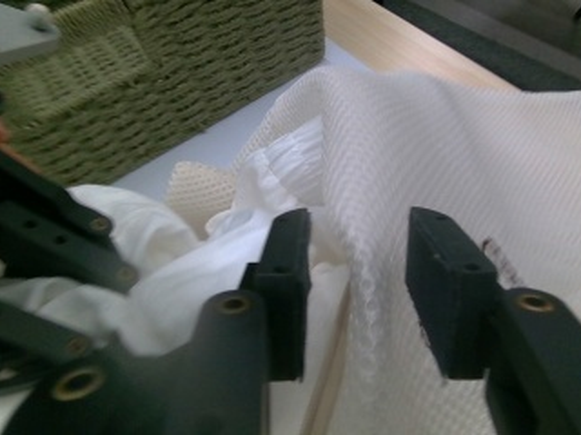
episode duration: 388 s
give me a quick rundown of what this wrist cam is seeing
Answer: Black gripper fingers are over a pile of white and cream fabric, with a textured piece draped between them. A greenish woven basket sits behind the fabric at the top left. There's a light wood-toned strip and a dark area toward the top right.
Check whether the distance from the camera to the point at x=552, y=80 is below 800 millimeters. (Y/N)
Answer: N
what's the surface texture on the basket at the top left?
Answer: Woven, rope-like weave
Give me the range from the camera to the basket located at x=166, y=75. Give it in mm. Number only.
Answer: 287
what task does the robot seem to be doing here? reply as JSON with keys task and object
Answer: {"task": "handling or picking up fabric", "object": "white textured cloth"}
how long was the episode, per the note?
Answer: 388 s
